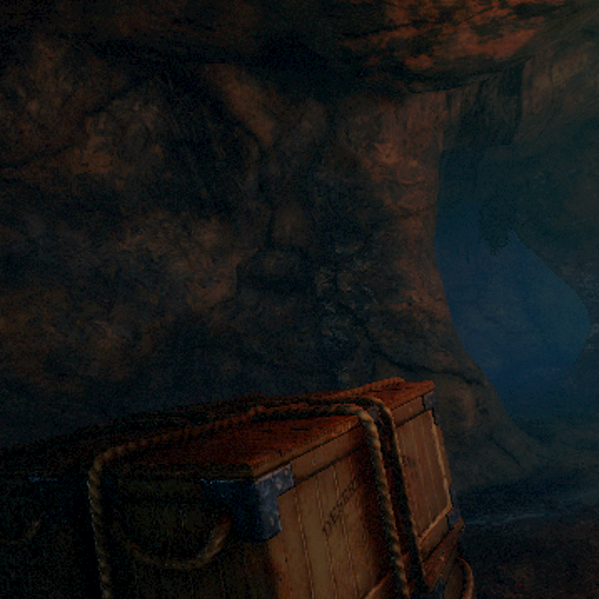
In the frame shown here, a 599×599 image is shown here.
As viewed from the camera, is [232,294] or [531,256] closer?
[232,294]

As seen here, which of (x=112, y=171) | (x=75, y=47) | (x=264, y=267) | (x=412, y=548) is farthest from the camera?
(x=264, y=267)

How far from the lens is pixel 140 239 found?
20.7ft

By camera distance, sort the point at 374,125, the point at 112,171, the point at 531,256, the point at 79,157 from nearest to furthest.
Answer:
1. the point at 79,157
2. the point at 112,171
3. the point at 374,125
4. the point at 531,256

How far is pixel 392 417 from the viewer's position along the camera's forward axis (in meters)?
2.83

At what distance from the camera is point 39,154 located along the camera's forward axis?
503 centimetres

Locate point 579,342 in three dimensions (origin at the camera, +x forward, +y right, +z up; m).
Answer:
(18.23, 8.43, -1.30)

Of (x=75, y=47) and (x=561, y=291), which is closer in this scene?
(x=75, y=47)

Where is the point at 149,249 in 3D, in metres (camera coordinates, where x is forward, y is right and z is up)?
(6.31, -1.86, 0.62)

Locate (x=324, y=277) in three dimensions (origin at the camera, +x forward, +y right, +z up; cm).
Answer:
(761, 30, 31)

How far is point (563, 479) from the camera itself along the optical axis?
6945 mm

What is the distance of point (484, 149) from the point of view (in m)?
10.6

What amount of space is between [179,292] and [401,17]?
3.69m

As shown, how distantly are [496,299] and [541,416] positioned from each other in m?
7.78

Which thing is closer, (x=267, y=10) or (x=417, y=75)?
(x=267, y=10)

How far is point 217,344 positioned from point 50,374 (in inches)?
94.8

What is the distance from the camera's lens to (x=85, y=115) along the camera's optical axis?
5173 millimetres

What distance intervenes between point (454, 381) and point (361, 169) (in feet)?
9.47

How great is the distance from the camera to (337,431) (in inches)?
95.3

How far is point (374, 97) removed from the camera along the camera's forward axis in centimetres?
667

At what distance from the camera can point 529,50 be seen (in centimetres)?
630

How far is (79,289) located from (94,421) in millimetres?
1478

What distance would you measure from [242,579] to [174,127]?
512 centimetres
